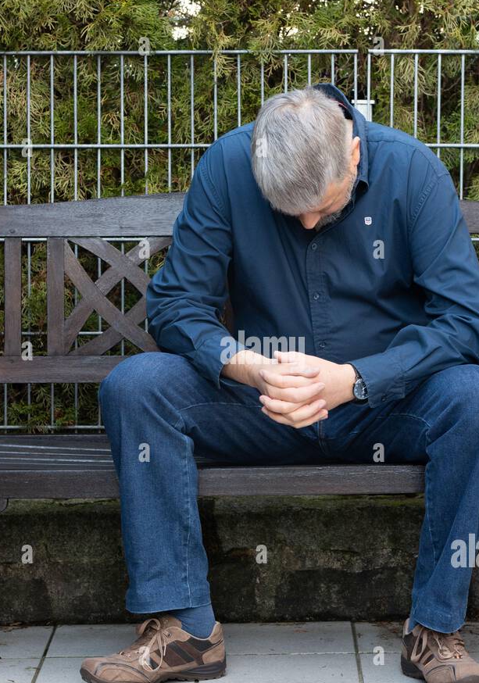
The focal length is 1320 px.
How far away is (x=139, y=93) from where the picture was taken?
4276 millimetres

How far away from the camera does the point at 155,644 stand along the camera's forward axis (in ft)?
11.0

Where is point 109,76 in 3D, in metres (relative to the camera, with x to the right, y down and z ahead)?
(-0.41, -0.84, 4.24)

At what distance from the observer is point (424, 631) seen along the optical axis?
3337mm

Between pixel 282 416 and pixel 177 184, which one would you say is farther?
pixel 177 184

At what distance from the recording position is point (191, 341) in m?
3.41

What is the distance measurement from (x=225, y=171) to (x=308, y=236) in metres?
0.28

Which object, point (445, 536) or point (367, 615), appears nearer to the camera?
point (445, 536)

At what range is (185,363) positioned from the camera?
3.42 metres

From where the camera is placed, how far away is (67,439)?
148 inches

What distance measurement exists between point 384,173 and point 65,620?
163 centimetres

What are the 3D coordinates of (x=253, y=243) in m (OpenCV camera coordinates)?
(0.04, -0.26, 3.52)

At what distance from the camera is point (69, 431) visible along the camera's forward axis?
4315 millimetres

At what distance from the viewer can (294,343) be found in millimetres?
3539

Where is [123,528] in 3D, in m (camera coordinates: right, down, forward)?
(-0.29, 0.48, 3.34)

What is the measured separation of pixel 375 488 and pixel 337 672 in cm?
54

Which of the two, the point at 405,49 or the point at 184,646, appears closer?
the point at 184,646

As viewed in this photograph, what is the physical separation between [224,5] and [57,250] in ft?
3.18

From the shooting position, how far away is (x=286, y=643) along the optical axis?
3.71 metres

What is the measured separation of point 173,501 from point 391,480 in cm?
55

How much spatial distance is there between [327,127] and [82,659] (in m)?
1.58
